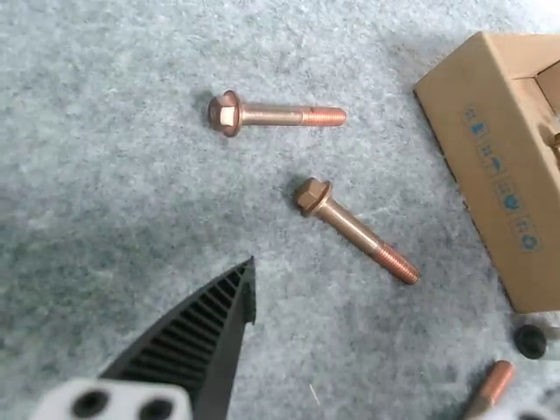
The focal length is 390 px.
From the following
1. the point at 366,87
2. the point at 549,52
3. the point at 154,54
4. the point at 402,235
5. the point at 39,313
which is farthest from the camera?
the point at 549,52

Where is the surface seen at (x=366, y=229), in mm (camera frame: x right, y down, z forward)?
(42, 10, 192)

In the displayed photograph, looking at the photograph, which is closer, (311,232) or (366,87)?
(311,232)

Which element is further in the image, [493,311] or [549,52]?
[549,52]

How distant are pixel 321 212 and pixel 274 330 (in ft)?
0.19

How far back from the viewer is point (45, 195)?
0.14m

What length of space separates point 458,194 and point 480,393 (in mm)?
110

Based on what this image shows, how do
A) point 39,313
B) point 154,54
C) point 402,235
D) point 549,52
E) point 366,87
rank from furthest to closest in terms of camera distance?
point 549,52, point 366,87, point 402,235, point 154,54, point 39,313

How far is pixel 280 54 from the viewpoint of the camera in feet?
0.72

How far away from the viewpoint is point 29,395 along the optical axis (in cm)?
12.4

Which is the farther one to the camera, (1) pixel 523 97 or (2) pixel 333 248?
(1) pixel 523 97

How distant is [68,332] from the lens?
5.29 inches

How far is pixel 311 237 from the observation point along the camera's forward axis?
0.613 ft

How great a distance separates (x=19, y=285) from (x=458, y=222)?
0.711 feet

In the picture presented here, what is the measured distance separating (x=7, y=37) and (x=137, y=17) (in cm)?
5.6

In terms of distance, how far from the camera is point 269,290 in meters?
0.17

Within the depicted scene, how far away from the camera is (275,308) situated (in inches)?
6.60

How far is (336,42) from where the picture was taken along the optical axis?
0.24 m

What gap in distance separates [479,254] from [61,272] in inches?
8.40

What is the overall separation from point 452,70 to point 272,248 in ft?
0.50

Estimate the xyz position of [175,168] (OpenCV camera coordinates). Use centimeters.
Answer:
(-4.5, -1.8, 17.0)

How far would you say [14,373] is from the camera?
4.90 inches

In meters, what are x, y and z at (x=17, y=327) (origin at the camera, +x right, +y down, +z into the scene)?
(-0.086, 0.038, 0.129)
